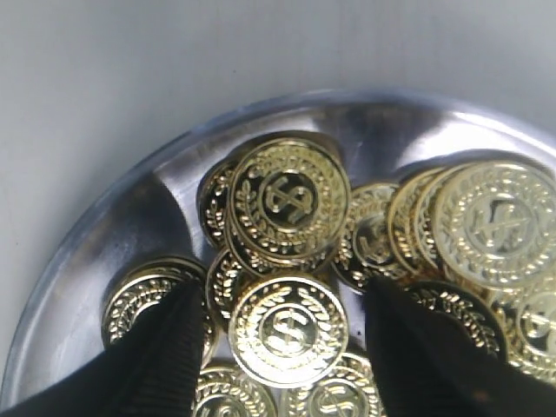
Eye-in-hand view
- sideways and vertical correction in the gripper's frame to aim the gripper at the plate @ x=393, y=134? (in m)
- Right 0.031 m, up 0.047 m.
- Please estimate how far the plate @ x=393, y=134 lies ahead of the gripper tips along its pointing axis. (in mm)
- 17 mm.
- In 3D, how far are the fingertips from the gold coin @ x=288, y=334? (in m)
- 0.006 m.
